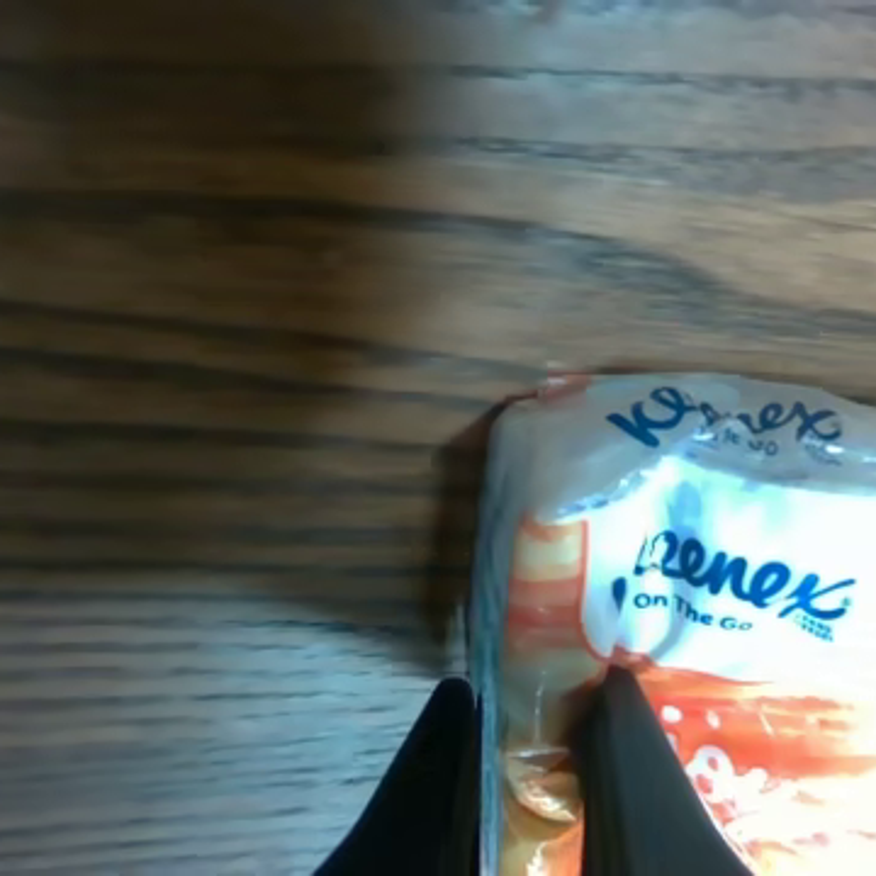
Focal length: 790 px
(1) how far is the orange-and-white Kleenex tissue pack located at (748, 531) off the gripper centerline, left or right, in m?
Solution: 0.025m to the right
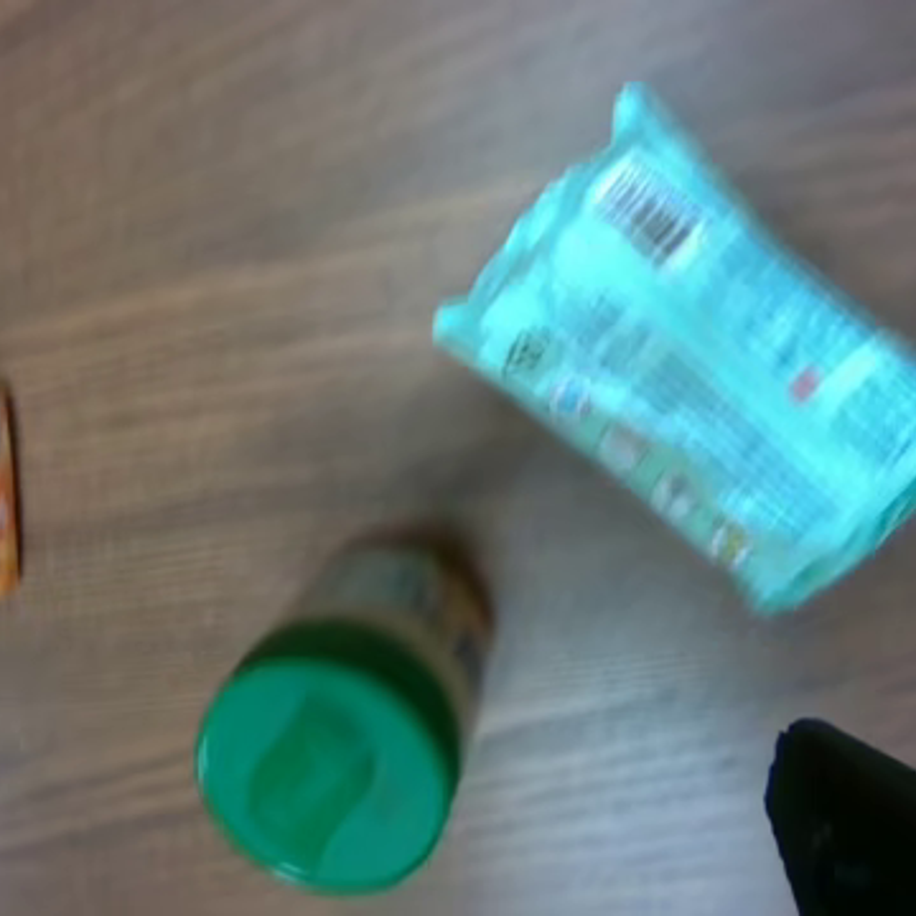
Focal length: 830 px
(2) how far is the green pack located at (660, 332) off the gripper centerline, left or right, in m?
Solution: 0.071m to the right
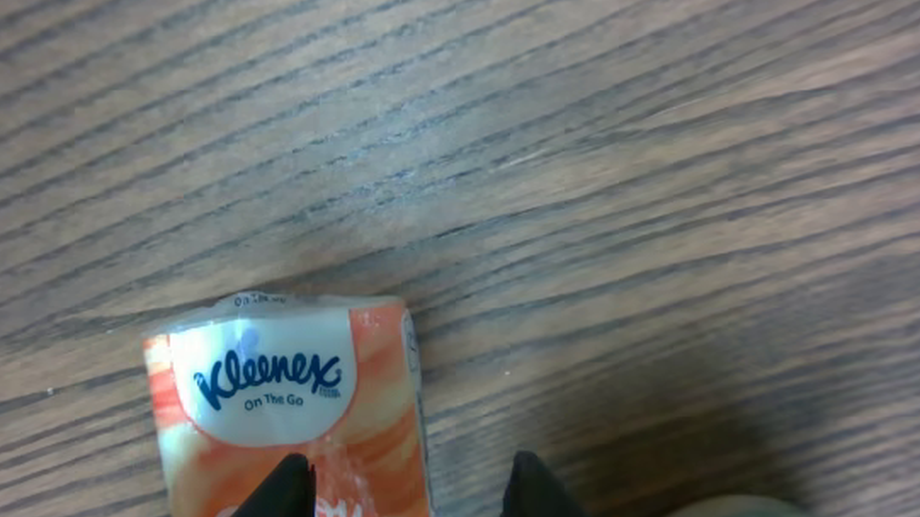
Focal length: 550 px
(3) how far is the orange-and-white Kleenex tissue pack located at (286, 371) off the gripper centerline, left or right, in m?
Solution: 0.021m to the left
